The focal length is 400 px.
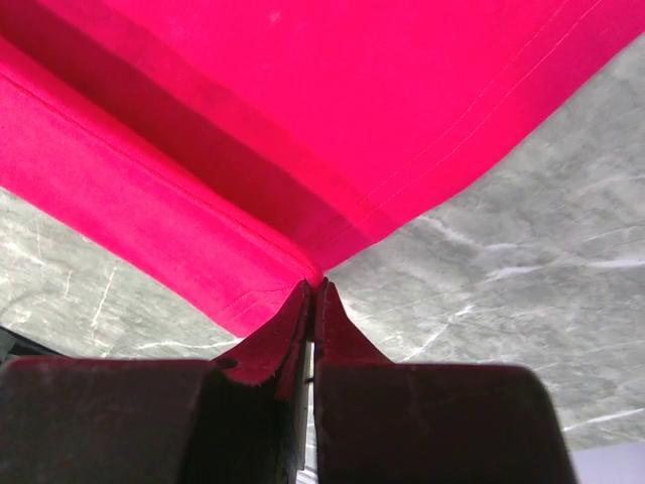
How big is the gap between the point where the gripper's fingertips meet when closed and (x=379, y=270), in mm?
45

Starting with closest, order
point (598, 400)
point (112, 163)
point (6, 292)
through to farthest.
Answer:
point (112, 163), point (598, 400), point (6, 292)

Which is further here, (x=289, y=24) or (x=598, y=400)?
(x=598, y=400)

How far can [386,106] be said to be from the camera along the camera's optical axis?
0.129 m

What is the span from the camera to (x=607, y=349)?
19.3 cm

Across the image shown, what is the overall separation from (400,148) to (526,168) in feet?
0.143

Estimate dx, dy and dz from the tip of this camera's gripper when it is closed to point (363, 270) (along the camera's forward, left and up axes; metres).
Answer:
(0.037, -0.021, 0.004)

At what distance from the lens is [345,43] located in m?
0.118

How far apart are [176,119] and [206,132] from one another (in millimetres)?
12

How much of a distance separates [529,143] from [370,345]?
8.9 centimetres

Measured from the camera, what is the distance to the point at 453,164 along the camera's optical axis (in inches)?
5.50

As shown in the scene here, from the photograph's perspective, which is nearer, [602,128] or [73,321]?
[602,128]

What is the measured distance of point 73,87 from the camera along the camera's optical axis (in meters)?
0.146

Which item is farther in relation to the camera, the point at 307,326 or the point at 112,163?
the point at 112,163

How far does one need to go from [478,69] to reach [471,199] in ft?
0.158

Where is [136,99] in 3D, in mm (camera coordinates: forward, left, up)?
(145, 71, 52)

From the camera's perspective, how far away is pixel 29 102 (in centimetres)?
14.3

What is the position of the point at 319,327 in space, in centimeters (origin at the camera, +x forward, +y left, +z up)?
(9.8, 0.3, -2.1)

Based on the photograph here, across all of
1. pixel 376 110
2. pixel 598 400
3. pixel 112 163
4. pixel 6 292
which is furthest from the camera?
pixel 6 292

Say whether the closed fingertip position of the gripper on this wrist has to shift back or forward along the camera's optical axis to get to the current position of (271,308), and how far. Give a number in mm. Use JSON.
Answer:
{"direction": "forward", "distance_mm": 46}

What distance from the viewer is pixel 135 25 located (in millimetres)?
127

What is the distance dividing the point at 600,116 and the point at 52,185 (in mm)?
209

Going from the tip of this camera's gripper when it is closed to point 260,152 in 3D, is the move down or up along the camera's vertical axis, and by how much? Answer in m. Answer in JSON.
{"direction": "up", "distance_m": 0.052}

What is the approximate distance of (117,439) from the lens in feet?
0.098

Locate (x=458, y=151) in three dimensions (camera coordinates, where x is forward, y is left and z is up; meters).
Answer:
(0.136, -0.044, 0.030)

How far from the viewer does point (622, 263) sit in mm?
155

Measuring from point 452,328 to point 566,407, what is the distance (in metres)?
0.104
